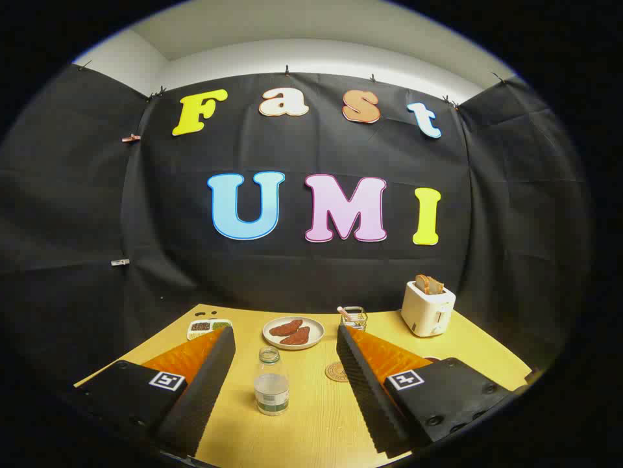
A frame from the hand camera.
What is the depth separation between the bottle at (270, 383) and the round coaster at (336, 371), the farther of the two?
(1) 31.8 centimetres (2) 16.9 centimetres
Answer:
2
What is the depth separation between the white toaster at (427, 309) and the surface at (338, 180), the farther of the two?
(1) 28.9 centimetres (2) 15.3 centimetres (3) 54.7 centimetres (4) 8.1 centimetres
Answer:
1
What is the depth separation between the plate at (293, 332) and the surface at (183, 206), the farther of the two?
(1) 7.5 centimetres (2) 15.1 centimetres
Answer:
2
What is the depth separation between the surface at (422, 319) and the surface at (426, 206), the farther of the two?
(1) 35.1 centimetres (2) 67.8 centimetres
Answer:
1
What is the depth separation between the surface at (263, 377) and the surface at (335, 161), the farther of the two?
(1) 59.2 centimetres (2) 34.0 centimetres (3) 102.9 centimetres
Answer:
1
the camera and the surface at (307, 214) less than 200 centimetres apart?
(1) No (2) Yes
Answer:
2
Now find how far the white toaster at (427, 309) is from the round coaster at (336, 371).
(1) 34.8 centimetres (2) 19.0 centimetres
Answer:
1
